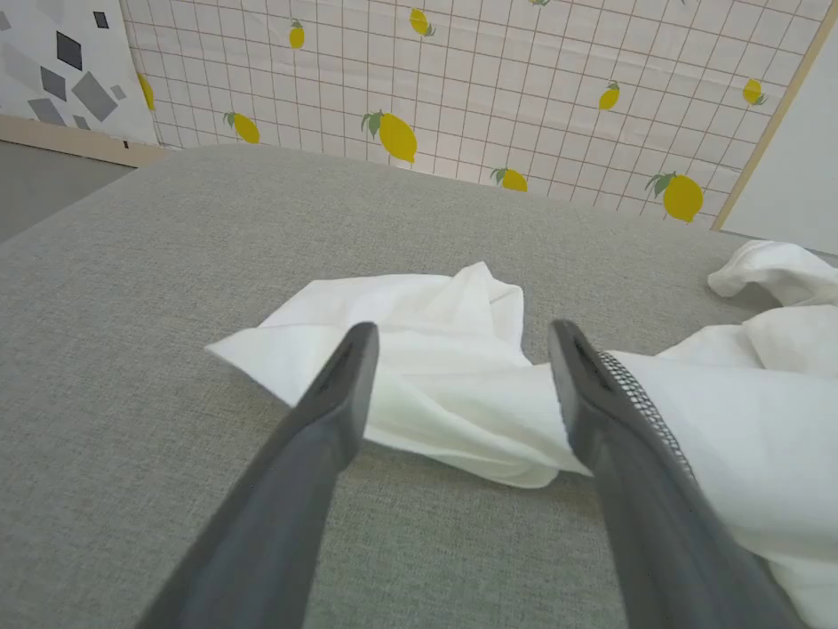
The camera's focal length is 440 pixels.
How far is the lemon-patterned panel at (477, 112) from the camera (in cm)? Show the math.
True span ≈ 125.5 cm
Edges: (154, 112), (776, 112)
Apparent span = 776 - 154 = 622 px
Distance = focal length · true span / apparent span = 440 · 125.5 / 622 = 88.8 cm
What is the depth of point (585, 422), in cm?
8.1
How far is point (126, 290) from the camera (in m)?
0.236
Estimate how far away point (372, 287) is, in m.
0.215
